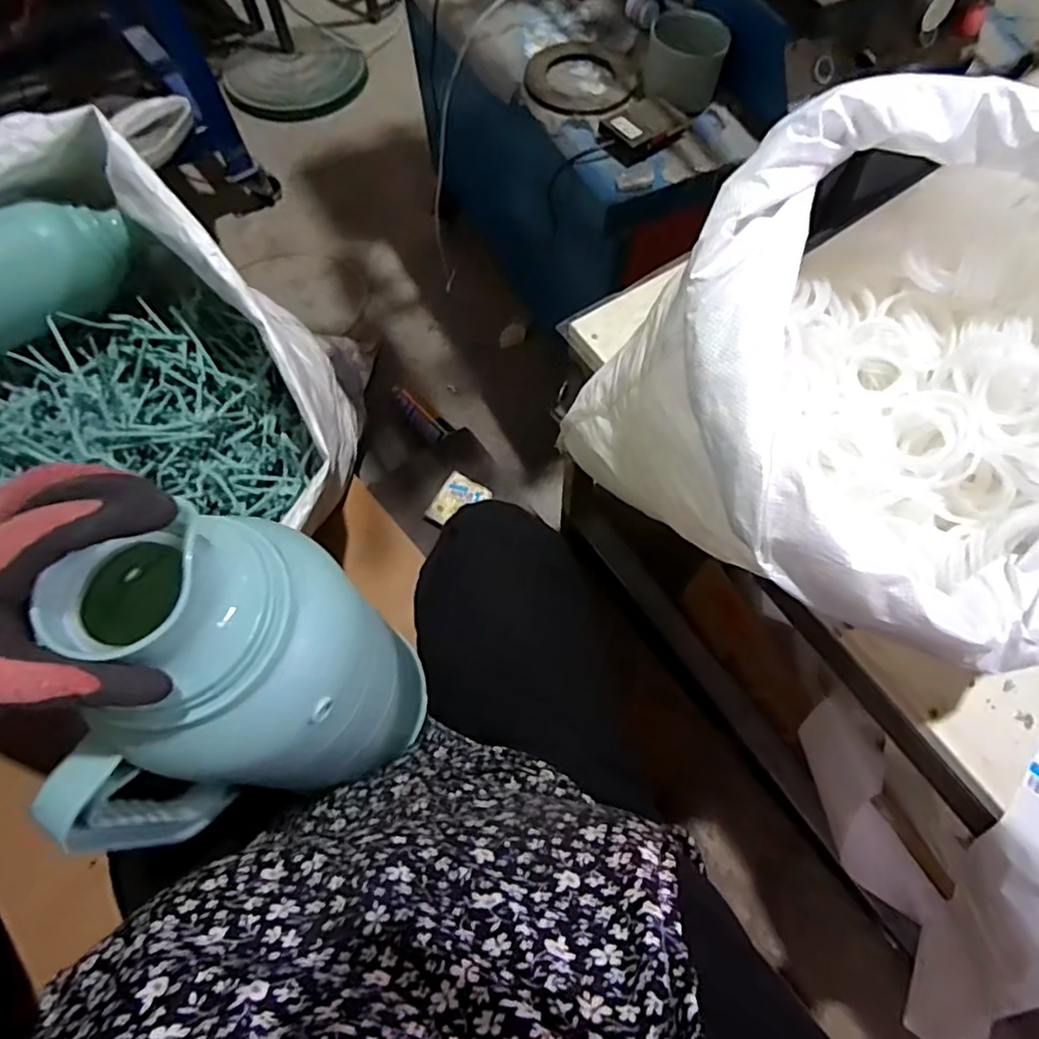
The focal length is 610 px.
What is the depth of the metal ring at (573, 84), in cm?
87.0
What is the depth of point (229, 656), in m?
0.328
